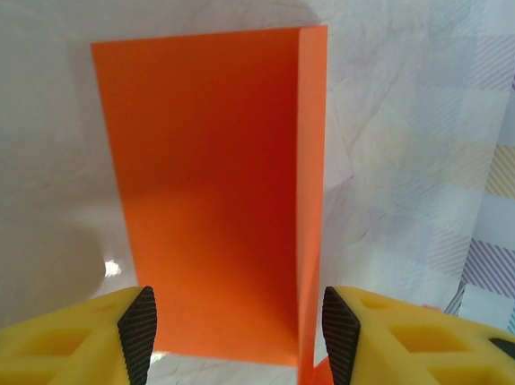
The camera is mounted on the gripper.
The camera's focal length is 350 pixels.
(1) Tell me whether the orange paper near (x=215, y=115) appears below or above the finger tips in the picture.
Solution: The orange paper near (x=215, y=115) appears above the finger tips in the picture.
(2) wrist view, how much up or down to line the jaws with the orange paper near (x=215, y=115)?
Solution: Go 4.8 centimetres up.
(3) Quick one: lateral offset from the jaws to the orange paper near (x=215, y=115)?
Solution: My estimate is 0.5 centimetres left.
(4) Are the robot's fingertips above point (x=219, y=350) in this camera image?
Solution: Yes.
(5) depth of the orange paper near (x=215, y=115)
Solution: Looks like 8.1 centimetres.
